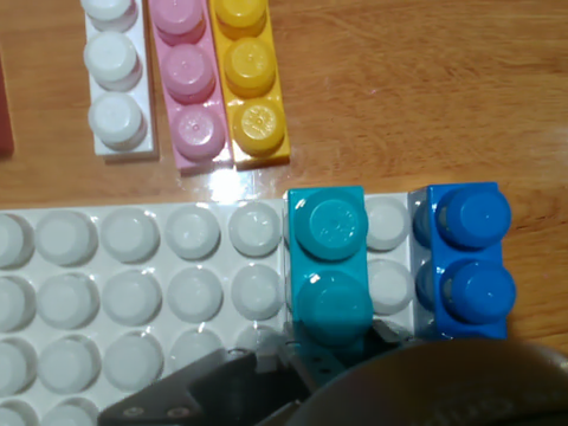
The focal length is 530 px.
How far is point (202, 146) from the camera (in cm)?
26.9
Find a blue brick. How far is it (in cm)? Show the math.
Location: (459, 212)
Edge pixels: (413, 264), (500, 260)
Size in pixels = sqrt((500 - 413)**2 + (264 - 260)**2) = 87 px
Actual size ~ 4.0 cm
Distance from the camera = focal length * actual size / size in pixels = 530 * 4.0 / 87 = 24.4 cm
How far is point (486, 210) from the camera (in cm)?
22.7
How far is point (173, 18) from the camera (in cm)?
27.3
